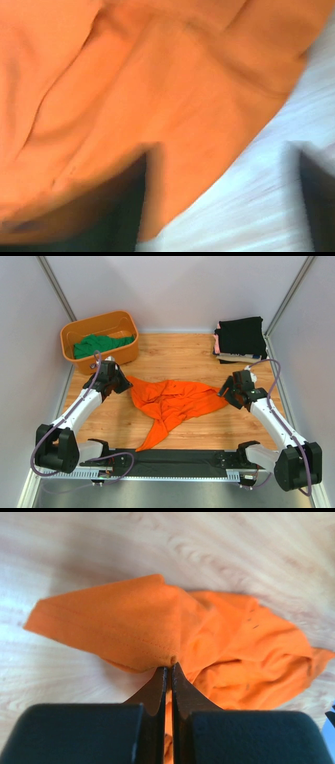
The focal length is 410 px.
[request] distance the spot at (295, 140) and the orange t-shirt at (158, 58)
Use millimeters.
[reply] approximately 93 millimeters
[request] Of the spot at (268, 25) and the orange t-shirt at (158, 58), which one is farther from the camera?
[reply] the orange t-shirt at (158, 58)
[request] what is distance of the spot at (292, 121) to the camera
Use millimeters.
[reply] approximately 221 millimeters
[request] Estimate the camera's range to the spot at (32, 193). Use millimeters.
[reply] approximately 349 millimeters
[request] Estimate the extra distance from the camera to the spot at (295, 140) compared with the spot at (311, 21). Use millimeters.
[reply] approximately 32 millimeters
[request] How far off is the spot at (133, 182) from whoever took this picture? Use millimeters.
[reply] approximately 107 millimeters
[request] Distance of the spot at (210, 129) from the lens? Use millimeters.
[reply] approximately 243 millimeters
